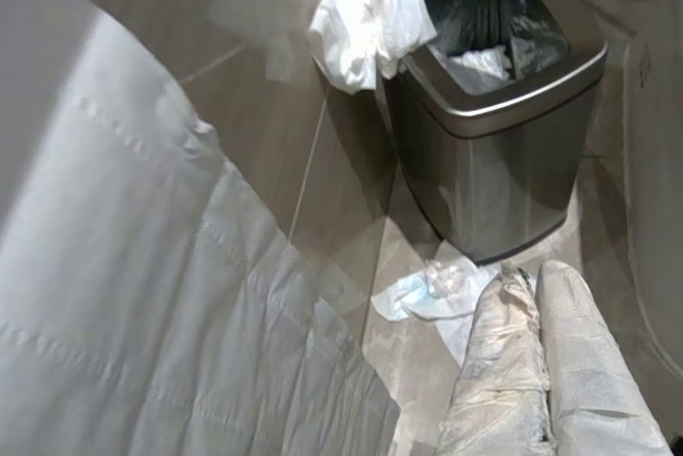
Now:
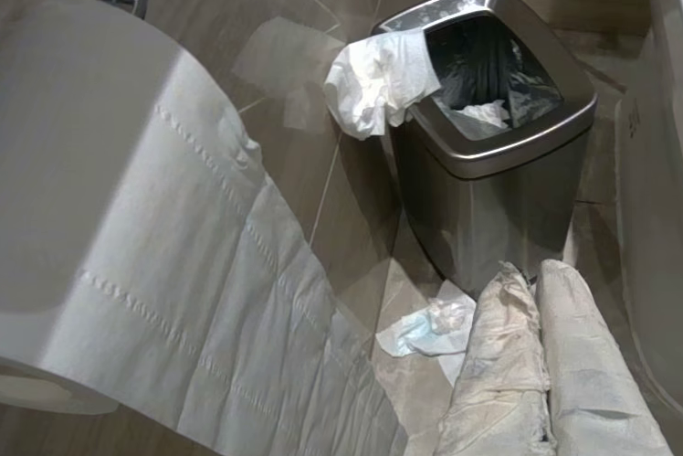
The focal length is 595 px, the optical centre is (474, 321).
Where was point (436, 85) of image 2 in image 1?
[431, 32]
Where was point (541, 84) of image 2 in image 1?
[546, 30]
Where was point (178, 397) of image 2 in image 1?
[122, 441]
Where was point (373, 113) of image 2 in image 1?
[363, 64]
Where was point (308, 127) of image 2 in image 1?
[292, 79]
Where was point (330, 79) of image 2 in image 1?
[314, 26]
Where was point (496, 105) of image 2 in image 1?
[497, 52]
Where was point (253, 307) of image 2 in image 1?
[216, 315]
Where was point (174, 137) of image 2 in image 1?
[95, 130]
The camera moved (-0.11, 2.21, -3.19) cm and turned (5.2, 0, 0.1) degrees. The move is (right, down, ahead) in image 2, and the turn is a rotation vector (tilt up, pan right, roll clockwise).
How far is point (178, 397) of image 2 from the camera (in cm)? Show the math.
In image 1: (122, 441)
Lens distortion: small
Without the rotation = (122, 441) rotated by (-5.2, 0, -0.1) degrees = (114, 499)
Disparity in y = 499 - 397 = 102 px
Pixels from centre = 499 - 321 = 178 px
Depth = (focal length * move down - pixels from centre * move ahead) / disparity = (595 * 2.21 - 178 * (-3.19)) / 102 = (1314.95 - (-567.82)) / 102 = 1882.77 / 102 = 18.5 cm
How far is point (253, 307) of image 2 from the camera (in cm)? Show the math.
In image 1: (216, 315)
Lens distortion: small
Without the rotation = (216, 315) rotated by (-5.2, 0, -0.1) degrees = (215, 370)
Disparity in y = 370 - 307 = 63 px
Pixels from centre = 370 - 321 = 49 px
Depth = (focal length * move down - pixels from centre * move ahead) / disparity = (595 * 2.21 - 49 * (-3.19)) / 63 = (1314.95 - (-156.31)) / 63 = 1471.26 / 63 = 23.4 cm
